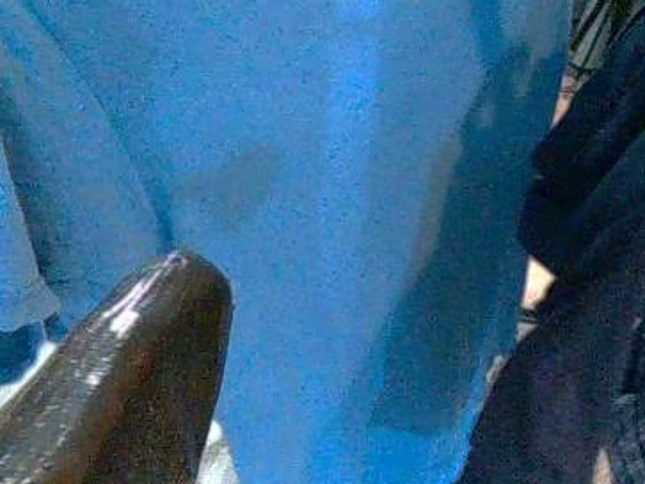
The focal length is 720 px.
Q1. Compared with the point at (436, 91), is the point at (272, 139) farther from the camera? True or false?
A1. false

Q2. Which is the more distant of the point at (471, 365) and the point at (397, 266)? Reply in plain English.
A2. Looks like the point at (471, 365).

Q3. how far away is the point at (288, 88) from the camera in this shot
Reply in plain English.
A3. About 12.9 inches from the camera.

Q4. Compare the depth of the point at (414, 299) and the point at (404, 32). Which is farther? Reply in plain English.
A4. The point at (414, 299) lies farther out.

